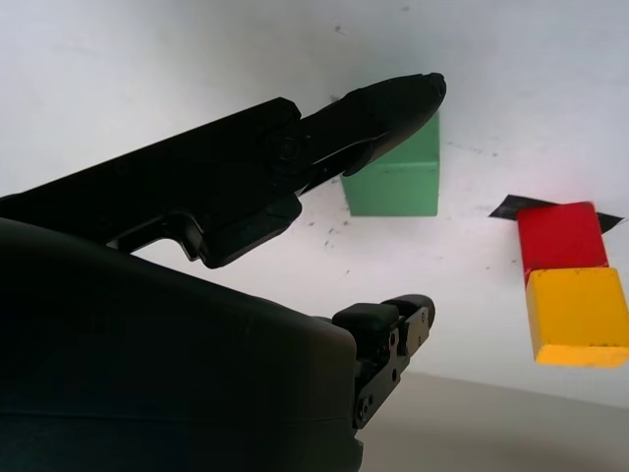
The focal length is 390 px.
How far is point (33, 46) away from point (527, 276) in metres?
0.320

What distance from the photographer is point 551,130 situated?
20.7 cm

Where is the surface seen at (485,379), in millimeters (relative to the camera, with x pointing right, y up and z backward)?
(307, -269, -726)

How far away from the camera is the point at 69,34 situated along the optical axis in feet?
0.645

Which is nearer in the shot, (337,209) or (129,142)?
(129,142)

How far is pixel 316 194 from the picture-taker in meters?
0.290

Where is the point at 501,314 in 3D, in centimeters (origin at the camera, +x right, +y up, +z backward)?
(20.7, -8.9, -44.5)

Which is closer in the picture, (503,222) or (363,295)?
(503,222)

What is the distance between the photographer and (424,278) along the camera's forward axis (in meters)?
0.391

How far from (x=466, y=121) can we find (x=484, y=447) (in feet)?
3.012

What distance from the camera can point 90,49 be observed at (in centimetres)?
20.3

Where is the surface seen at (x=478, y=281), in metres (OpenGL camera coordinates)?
(0.154, -0.044, -0.382)

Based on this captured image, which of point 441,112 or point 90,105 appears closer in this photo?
point 441,112

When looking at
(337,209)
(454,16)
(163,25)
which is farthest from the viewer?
(337,209)

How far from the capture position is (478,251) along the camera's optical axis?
13.03 inches

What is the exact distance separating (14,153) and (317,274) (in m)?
0.282

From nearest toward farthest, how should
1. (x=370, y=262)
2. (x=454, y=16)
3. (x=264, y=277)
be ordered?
(x=454, y=16), (x=370, y=262), (x=264, y=277)

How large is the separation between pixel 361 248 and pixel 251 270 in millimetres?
139

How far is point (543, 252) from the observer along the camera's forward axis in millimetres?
249

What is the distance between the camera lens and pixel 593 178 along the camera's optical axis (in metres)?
0.235

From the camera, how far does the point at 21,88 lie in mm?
233

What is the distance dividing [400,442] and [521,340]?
514mm

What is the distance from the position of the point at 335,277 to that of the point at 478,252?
0.149 m
